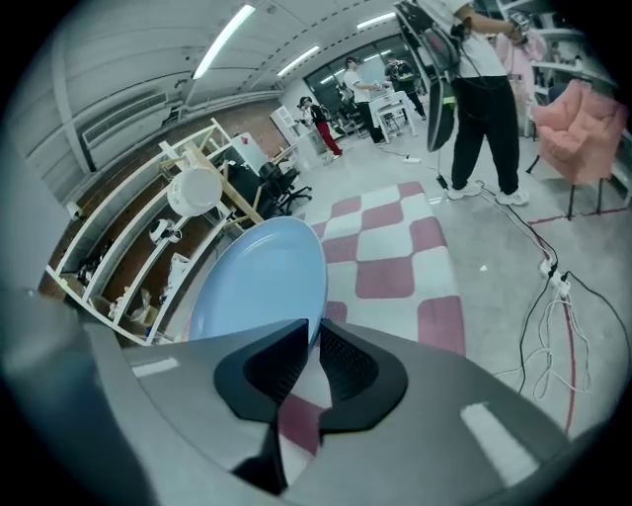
how far is it the blue plate near <262, 281> to the point at <434, 155>
Answer in a sentence.
In the real scene, the blue plate near <262, 281> and the point at <434, 155> are separated by 2218 mm, point to point.
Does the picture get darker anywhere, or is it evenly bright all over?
It isn't even: the corners fade to black around a rounded, wide-angle view.
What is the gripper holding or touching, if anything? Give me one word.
Plate
How far back from the lens is the point at <284, 279>? Answer in a sentence.
The range from the camera to the point at <284, 279> is 164 mm.
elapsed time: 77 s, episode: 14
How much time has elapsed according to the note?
77 seconds
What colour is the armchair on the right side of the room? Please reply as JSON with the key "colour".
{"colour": "pink"}
